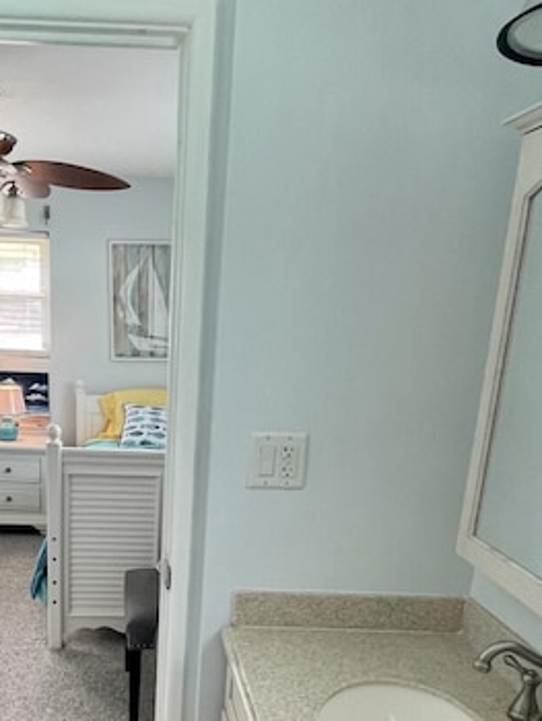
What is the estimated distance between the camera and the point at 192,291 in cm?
140

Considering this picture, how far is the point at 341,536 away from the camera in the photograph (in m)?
1.44

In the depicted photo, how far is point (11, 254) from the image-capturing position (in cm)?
501

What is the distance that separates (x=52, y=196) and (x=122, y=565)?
296 centimetres

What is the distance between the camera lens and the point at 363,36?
1434 mm

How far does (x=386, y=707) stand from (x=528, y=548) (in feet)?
1.24

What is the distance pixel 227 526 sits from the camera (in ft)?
4.58

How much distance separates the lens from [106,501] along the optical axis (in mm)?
2824

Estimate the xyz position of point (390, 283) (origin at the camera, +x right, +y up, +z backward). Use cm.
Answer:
(22, 12, -145)

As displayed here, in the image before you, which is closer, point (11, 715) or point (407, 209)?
point (407, 209)

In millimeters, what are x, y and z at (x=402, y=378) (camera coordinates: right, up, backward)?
(254, -58, -1461)

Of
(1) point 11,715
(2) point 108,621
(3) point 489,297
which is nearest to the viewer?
(3) point 489,297

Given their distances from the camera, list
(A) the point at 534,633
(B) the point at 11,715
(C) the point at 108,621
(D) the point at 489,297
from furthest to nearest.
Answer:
(C) the point at 108,621 > (B) the point at 11,715 > (D) the point at 489,297 > (A) the point at 534,633

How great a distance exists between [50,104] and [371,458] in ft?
8.52

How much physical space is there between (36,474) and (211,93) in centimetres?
364

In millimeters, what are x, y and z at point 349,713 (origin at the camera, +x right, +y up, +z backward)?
(142, -635, -1146)

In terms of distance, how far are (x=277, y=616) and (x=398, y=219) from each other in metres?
0.82

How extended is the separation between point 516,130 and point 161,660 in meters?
1.27

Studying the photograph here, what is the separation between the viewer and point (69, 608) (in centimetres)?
284

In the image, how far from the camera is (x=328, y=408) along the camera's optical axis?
1.43m

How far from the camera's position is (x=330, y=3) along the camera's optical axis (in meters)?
1.43

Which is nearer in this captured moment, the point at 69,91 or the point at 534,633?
the point at 534,633

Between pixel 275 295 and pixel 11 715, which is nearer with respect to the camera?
pixel 275 295
